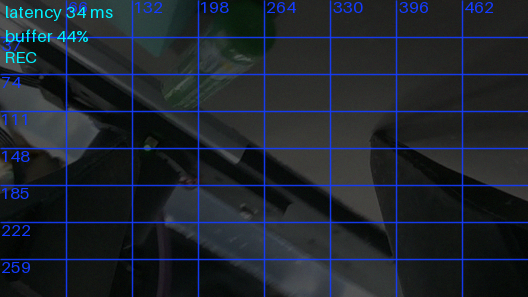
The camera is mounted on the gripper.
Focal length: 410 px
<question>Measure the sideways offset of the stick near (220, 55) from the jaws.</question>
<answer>left by 0.010 m</answer>
